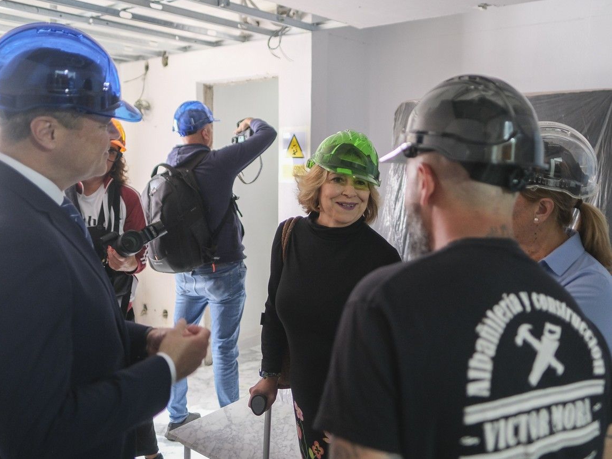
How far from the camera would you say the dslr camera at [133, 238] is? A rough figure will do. It's about 260 centimetres away.
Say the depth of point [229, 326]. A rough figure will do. 346 centimetres from the camera.
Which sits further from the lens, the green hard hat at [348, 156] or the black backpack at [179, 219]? Looks like the black backpack.
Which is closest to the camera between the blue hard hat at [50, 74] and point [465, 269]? It looks like point [465, 269] is nearer.
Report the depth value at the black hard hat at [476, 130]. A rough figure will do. I'd estimate 133 centimetres.
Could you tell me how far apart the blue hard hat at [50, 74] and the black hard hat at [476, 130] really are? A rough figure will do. approx 81 centimetres
